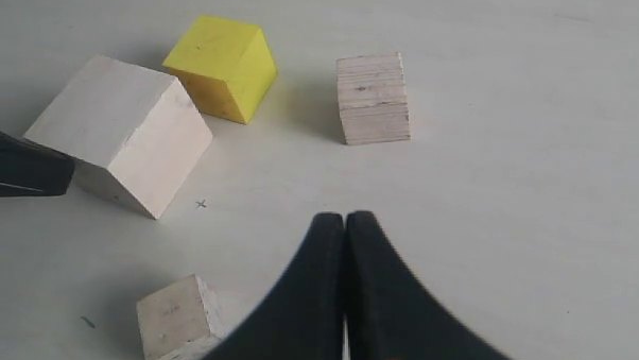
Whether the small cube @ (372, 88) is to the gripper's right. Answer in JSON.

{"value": true}

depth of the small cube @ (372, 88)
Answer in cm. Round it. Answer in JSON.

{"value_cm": 38}

